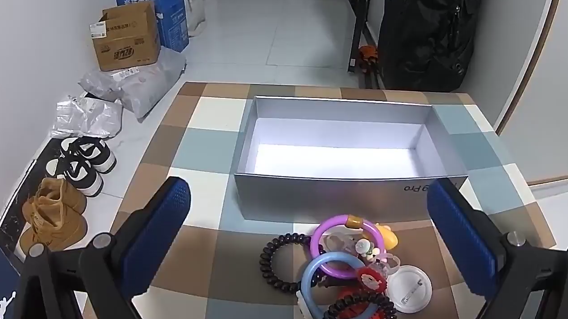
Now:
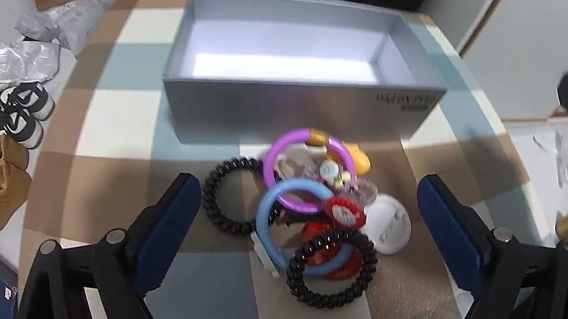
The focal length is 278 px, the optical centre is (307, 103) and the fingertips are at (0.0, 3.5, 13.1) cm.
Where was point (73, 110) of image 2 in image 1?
[150, 182]
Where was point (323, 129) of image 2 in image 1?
[360, 213]
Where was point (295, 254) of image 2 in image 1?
[329, 308]
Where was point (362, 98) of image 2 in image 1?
[394, 187]
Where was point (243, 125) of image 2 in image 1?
[297, 207]
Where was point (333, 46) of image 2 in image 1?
[376, 137]
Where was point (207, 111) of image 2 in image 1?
[268, 196]
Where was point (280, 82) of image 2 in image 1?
[327, 178]
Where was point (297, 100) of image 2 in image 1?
[340, 191]
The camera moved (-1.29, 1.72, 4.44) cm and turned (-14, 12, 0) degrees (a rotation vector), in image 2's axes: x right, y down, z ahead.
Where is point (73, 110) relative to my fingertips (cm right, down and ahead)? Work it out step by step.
In image 1: (150, 182)
Lens distortion: too large to triangulate
Depth ≈ 16.7 cm
Right of the camera ≈ -19.1 cm
Down from the camera ≈ 0.6 cm
From the fingertips = (right, down, depth) − fingertips = (-19.1, 0.6, 16.7) − (0.0, 3.5, 13.1) = (-19.1, -2.9, 3.6) cm
Between the fingers? no
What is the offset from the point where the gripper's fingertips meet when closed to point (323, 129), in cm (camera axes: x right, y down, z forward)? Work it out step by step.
In image 1: (360, 213)
Lens distortion: too large to triangulate
Depth ≈ 18.7 cm
Right of the camera = (x − centre x) × depth / focal length = (323 − 307) × 18.7 / 278 = 1.1 cm
Down from the camera = (y − centre y) × depth / focal length = (129 − 103) × 18.7 / 278 = 1.7 cm
From the fingertips = (right, down, depth) − fingertips = (1.1, 1.7, 18.7) − (0.0, 3.5, 13.1) = (1.1, -1.8, 5.6) cm
Between the fingers? no
